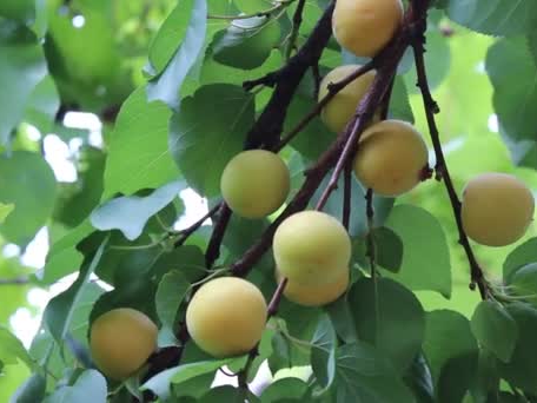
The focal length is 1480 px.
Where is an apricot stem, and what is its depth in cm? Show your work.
Location: (439, 156)
Endpoints: (413, 2), (482, 297)
Apparent size = sqrt((482 - 413)**2 + (297 - 2)**2) = 303 px
Physical size ~ 15.3 cm
Distance from the camera = focal length * physical size / apparent size = 1480 * 15.3 / 303 = 74.7 cm
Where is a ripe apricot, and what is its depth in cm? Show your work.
Location: (226, 316)
Endpoints: (199, 345), (256, 286)
Apparent size = sqrt((256 - 199)**2 + (345 - 286)**2) = 82 px
Physical size ~ 3.7 cm
Distance from the camera = focal length * physical size / apparent size = 1480 * 3.7 / 82 = 66.8 cm
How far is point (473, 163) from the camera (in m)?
1.290
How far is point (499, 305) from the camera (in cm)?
73.1
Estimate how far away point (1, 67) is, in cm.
96.7
